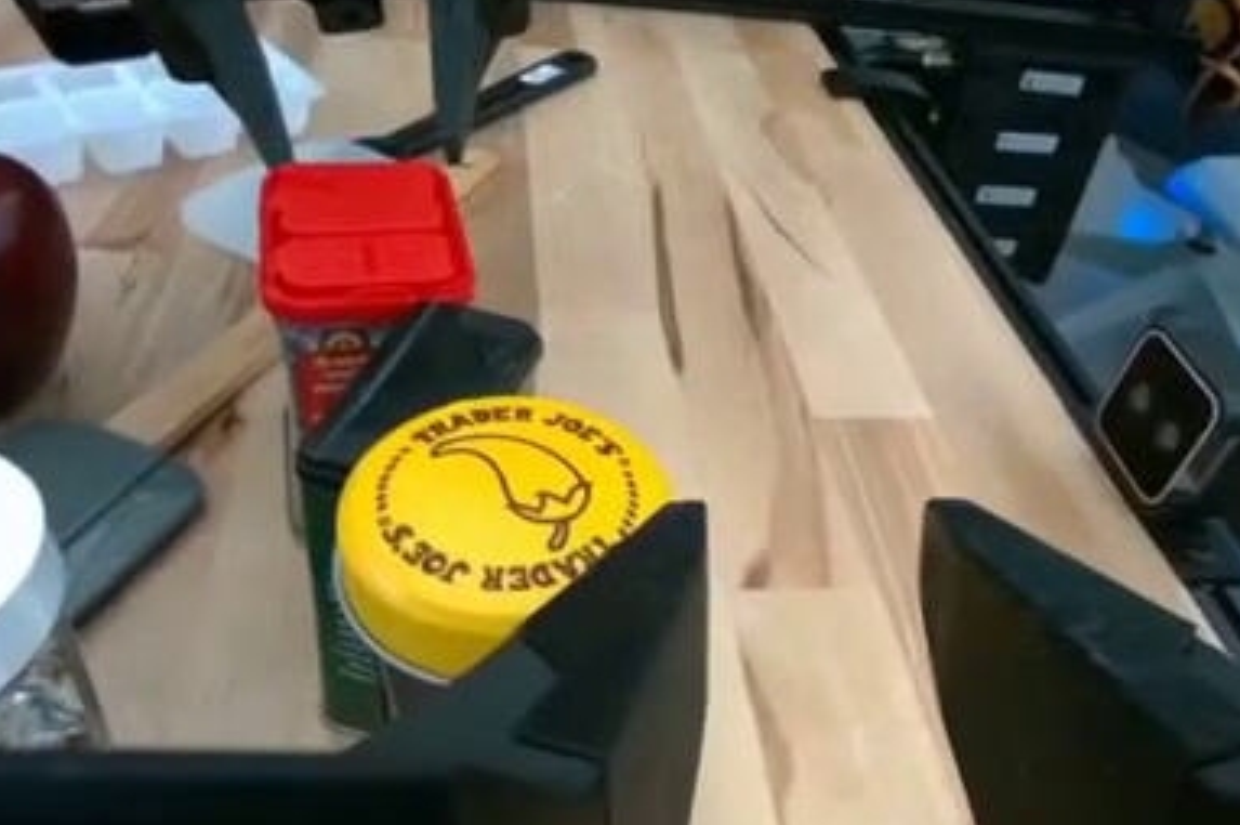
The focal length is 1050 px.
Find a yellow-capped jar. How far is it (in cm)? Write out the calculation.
Location: (504, 485)
Opposite edges: (350, 619), (592, 414)
Span in the image = √((592 - 350)² + (619 - 414)²) = 317 px
Actual span ≈ 4.9 cm
Depth = focal length · actual span / span in the image = 1050 · 4.9 / 317 = 16.2 cm
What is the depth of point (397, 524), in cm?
14.8
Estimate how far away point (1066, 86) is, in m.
0.741
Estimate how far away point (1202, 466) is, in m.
0.316
